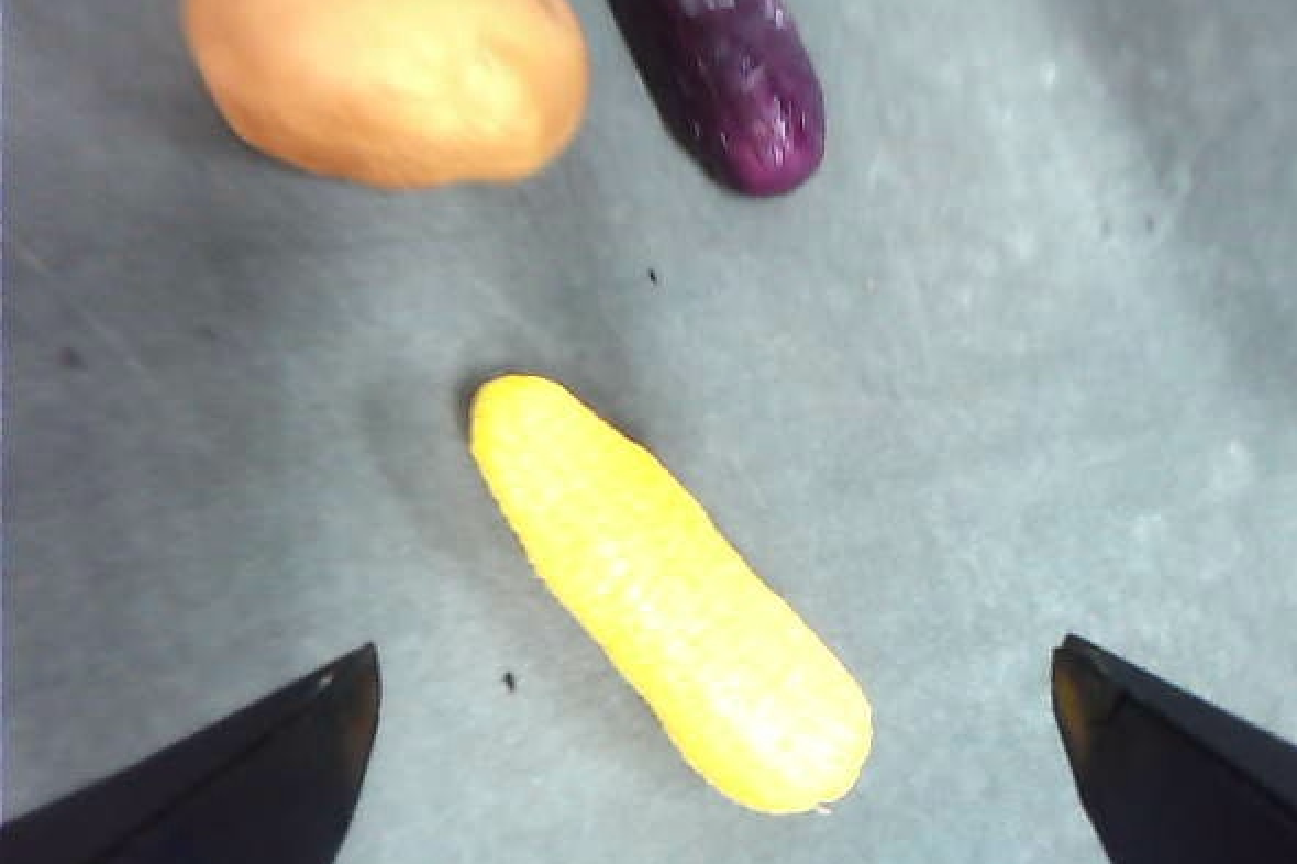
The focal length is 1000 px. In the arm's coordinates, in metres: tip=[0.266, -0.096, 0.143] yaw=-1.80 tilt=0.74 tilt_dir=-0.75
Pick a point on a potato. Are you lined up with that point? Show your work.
Potato: pixel (392, 64)
Spot straight below the gripper: (505, 710)
Gap right in the picture ≈ -0.043 m
Gap up in the picture ≈ 0.133 m
Picture right, in the arm's axes = (cos(yaw), sin(yaw)) = (cos(-1.80), sin(-1.80)) = (-0.227, -0.974)
Picture up, in the arm's axes = (-sin(yaw), cos(yaw)) = (0.974, -0.227)
Move = gap right × picture right + gap up × picture up = -0.043 × (-0.227, -0.974) + 0.133 × (0.974, -0.227) = (0.139, 0.012) m
Goal = tip + move = (0.266, -0.096) + (0.139, 0.012) = (0.405, -0.084) m
Distance to move = √(0.139² + 0.012²) = 0.140 m
Lined up (within 0.02 m)? 0.140 ≥ 0.02, so no
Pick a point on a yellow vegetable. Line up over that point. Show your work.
Yellow vegetable: pixel (759, 706)
Spot straight below the gripper: (505, 710)
Gap right in the picture ≈ 0.050 m
Gap up in the picture ≈ -0.001 m
Picture right, in the arm's axes = (cos(yaw), sin(yaw)) = (cos(-1.80), sin(-1.80)) = (-0.227, -0.974)
Picture up, in the arm's axes = (-sin(yaw), cos(yaw)) = (0.974, -0.227)
Move = gap right × picture right + gap up × picture up = 0.050 × (-0.227, -0.974) + (-0.001) × (0.974, -0.227) = (-0.012, -0.048) m
Goal = tip + move = (0.266, -0.096) + (-0.012, -0.048) = (0.254, -0.144) m
Distance to move = √((-0.012)² + (-0.048)²) = 0.049 m
Lined up already (within 0.02 m)? 0.049 ≥ 0.02, so no
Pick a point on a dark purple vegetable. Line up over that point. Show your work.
Dark purple vegetable: pixel (706, 25)
Spot straight below the gripper: (505, 710)
Gap right in the picture ≈ 0.037 m
Gap up in the picture ≈ 0.180 m
Picture right, in the arm's axes = (cos(yaw), sin(yaw)) = (cos(-1.80), sin(-1.80)) = (-0.227, -0.974)
Picture up, in the arm's axes = (-sin(yaw), cos(yaw)) = (0.974, -0.227)
Move = gap right × picture right + gap up × picture up = 0.037 × (-0.227, -0.974) + 0.180 × (0.974, -0.227) = (0.167, -0.077) m
Goal = tip + move = (0.266, -0.096) + (0.167, -0.077) = (0.433, -0.173) m
Distance to move = √(0.167² + (-0.077)²) = 0.184 m
Lined up already (within 0.02 m)? 0.184 ≥ 0.02, so no
